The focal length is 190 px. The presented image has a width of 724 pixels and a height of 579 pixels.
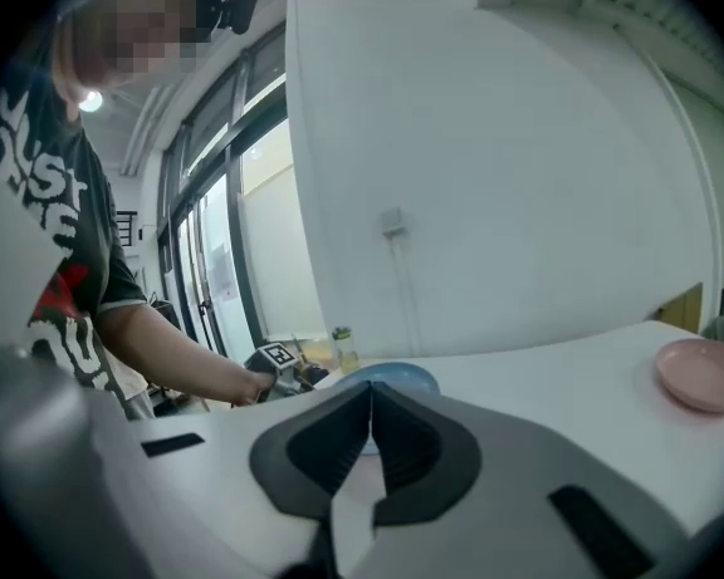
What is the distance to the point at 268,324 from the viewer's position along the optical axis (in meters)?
1.446

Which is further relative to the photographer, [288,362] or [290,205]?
[290,205]

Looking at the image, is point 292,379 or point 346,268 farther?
point 346,268

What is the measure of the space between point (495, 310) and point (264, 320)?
1.538 m

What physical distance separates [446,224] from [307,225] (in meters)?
0.539

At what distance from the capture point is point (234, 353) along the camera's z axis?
1662mm

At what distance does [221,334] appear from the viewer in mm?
1707

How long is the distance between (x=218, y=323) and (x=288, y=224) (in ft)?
4.426

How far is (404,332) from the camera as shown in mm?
681

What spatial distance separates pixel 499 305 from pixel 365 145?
765mm

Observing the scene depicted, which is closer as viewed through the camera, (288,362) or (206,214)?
(288,362)

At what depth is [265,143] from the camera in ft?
4.184

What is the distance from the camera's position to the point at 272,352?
0.364 metres

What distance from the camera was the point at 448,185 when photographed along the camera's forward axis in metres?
0.546

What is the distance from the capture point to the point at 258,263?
1.394 metres

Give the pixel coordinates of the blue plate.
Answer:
[392,374]

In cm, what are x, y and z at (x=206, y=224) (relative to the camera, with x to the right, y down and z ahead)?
(-160.5, -66.5, 161.4)

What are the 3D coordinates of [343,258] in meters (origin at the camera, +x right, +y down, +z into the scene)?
(-0.072, -0.122, 0.733)
